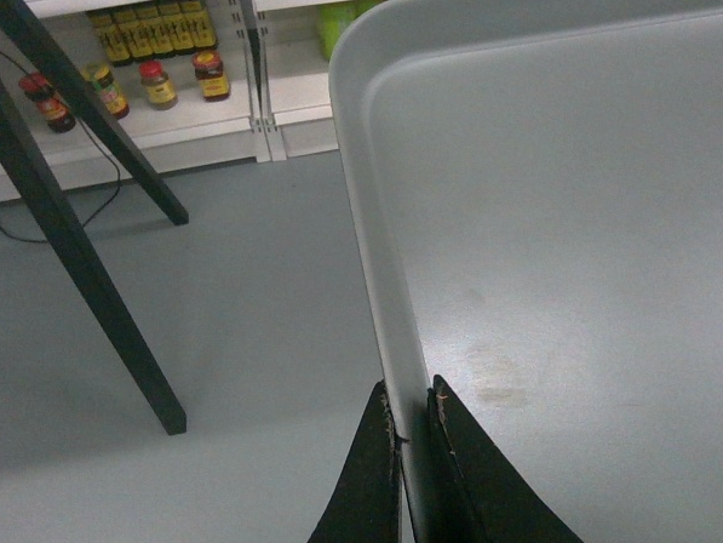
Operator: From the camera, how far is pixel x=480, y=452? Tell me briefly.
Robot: Pixel x=480, y=452 appears at a camera distance of 75 mm.
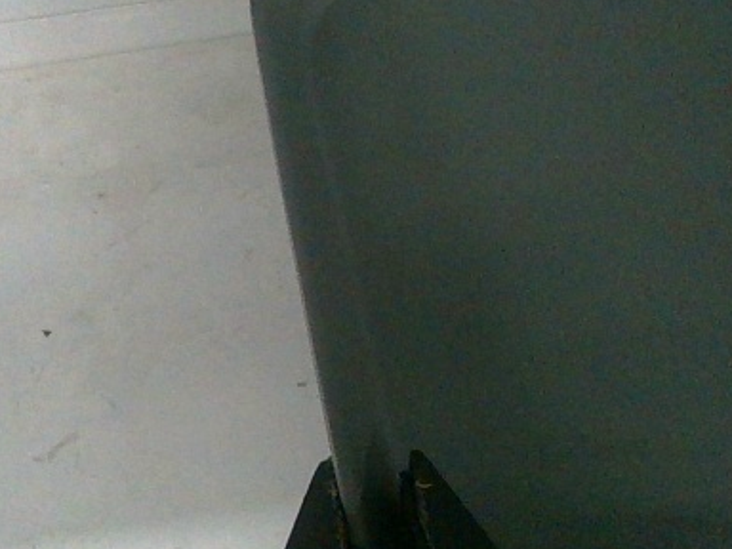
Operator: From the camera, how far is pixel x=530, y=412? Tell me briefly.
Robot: Pixel x=530, y=412 appears at a camera distance of 111 mm.
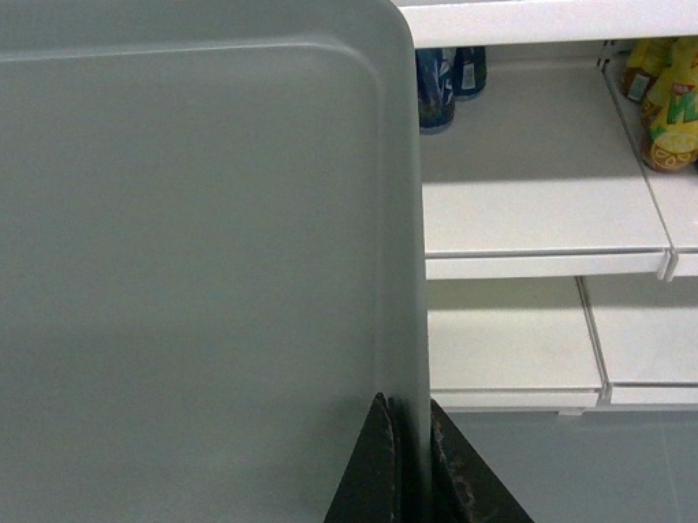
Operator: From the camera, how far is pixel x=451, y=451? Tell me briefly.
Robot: Pixel x=451, y=451 appears at a camera distance of 81 mm.
